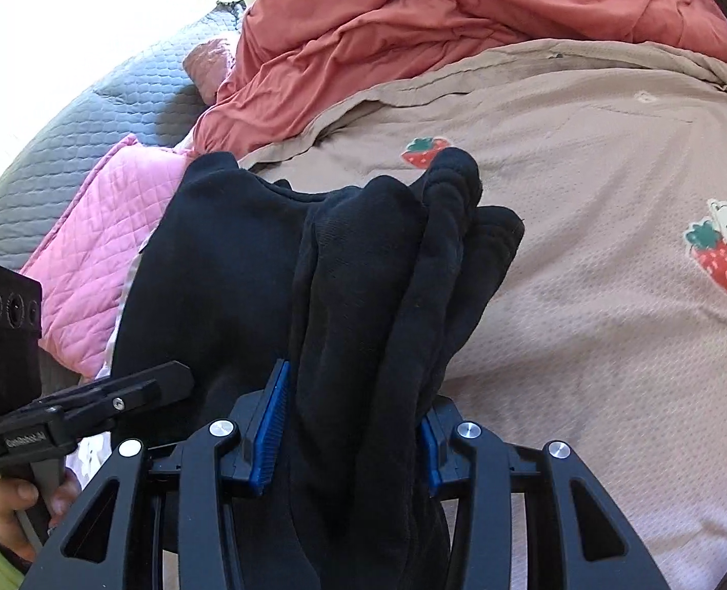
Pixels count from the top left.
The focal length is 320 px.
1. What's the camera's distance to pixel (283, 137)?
473 millimeters
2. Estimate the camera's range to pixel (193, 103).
913 millimeters
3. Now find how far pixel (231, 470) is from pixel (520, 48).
466 millimeters
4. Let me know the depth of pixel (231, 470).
64 millimeters
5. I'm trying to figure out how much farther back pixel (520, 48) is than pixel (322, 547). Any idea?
186 millimeters
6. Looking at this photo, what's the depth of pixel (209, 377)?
127 millimeters
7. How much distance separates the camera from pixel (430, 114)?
342 millimeters
